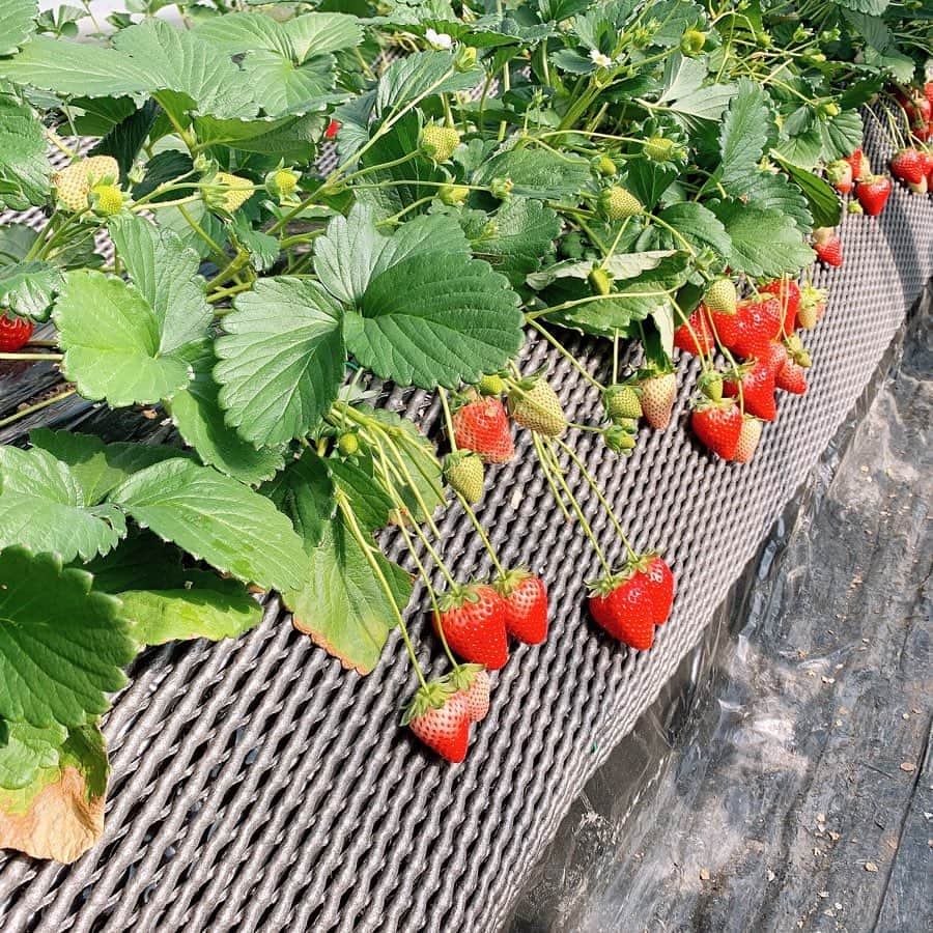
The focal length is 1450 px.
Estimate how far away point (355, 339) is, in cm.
62.5
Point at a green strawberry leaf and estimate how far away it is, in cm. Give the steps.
Location: (216, 521)
Endpoints: (131, 478), (305, 569)
Span in the image = √((305 - 131)² + (569 - 478)²) = 196 px
Real span ≈ 8.1 cm
Depth = focal length · real span / span in the image = 1450 · 8.1 / 196 = 59.9 cm
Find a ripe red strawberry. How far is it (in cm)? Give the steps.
Location: (524, 605)
Endpoints: (513, 570), (535, 644)
Span in the image = √((535 - 513)² + (644 - 570)²) = 77 px
Real span ≈ 3.9 cm
Depth = focal length · real span / span in the image = 1450 · 3.9 / 77 = 73.4 cm
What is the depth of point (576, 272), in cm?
81.9
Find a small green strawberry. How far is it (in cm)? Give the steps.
Location: (537, 406)
Endpoints: (516, 385), (560, 432)
Span in the image = √((560 - 516)² + (432 - 385)²) = 64 px
Real span ≈ 3.5 cm
Depth = focal length · real span / span in the image = 1450 · 3.5 / 64 = 79.3 cm
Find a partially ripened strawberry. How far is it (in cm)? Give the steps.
Location: (440, 719)
Endpoints: (425, 687), (459, 761)
Span in the image = √((459 - 425)² + (761 - 687)²) = 81 px
Real span ≈ 3.9 cm
Depth = focal length · real span / span in the image = 1450 · 3.9 / 81 = 69.8 cm
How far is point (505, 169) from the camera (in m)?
0.785
